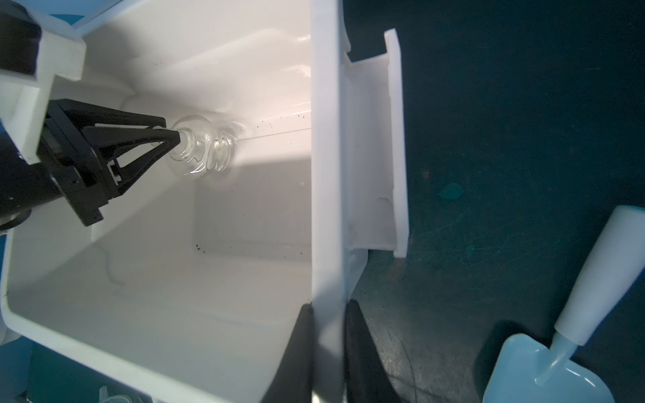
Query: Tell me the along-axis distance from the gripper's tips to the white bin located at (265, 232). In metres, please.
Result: I'd say 0.182 m.
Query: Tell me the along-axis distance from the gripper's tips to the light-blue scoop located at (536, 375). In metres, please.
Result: I'd say 0.037 m.
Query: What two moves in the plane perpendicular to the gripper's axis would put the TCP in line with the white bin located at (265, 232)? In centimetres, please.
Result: In the gripper's own frame, pointing the fingers straight at the white bin located at (265, 232) calls for a shift of 7.6 cm to the left and 10.2 cm down.
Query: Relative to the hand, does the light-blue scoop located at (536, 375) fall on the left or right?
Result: Easy: right.
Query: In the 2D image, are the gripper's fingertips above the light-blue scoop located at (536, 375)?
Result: Yes.
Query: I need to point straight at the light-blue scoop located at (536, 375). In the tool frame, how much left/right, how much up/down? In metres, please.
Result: You'd move 0.176 m to the right and 0.129 m down.
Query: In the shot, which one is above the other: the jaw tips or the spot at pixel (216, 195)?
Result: In the shot, the spot at pixel (216, 195) is above the jaw tips.
